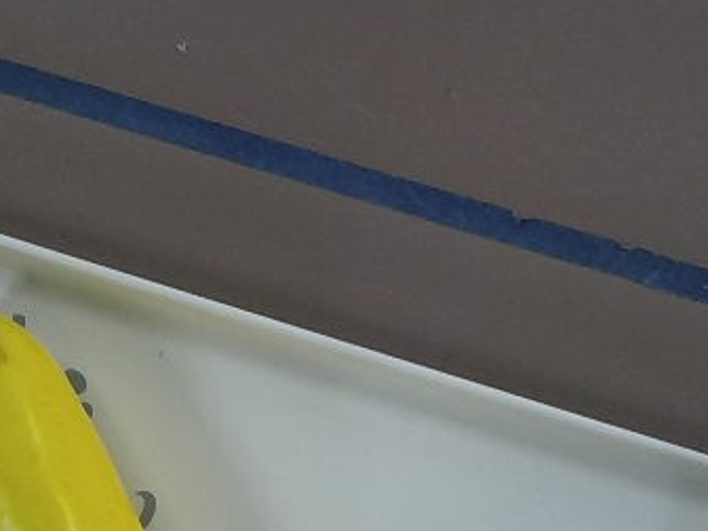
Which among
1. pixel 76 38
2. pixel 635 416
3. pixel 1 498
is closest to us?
pixel 1 498

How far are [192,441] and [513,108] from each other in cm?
13.3

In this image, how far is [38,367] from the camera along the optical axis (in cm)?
25.3

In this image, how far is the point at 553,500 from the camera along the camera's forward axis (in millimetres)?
268

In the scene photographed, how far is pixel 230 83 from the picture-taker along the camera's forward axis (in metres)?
0.29

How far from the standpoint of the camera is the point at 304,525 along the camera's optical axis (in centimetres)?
27.0

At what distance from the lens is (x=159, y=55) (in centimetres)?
29.4

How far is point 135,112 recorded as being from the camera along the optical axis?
0.29 m

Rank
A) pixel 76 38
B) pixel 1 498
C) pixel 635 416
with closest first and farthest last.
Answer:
pixel 1 498 < pixel 635 416 < pixel 76 38

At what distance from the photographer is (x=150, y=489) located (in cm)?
27.3

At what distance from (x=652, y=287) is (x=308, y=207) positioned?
4.00 inches

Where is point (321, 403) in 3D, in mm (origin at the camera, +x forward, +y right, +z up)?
(275, -9, -39)

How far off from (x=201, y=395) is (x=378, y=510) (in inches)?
2.33

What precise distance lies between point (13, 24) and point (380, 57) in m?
0.11

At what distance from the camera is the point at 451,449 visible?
272 millimetres

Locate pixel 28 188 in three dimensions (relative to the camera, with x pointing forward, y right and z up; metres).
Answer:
(0.288, -0.094, 0.022)

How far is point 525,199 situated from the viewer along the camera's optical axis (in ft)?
0.93

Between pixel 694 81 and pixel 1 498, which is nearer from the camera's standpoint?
pixel 1 498

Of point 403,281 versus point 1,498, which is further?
point 403,281

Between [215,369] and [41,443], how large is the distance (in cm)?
5.3

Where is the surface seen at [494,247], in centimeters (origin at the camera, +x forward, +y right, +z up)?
(28.2, 4.1, 0.5)

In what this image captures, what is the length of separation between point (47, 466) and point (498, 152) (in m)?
0.15
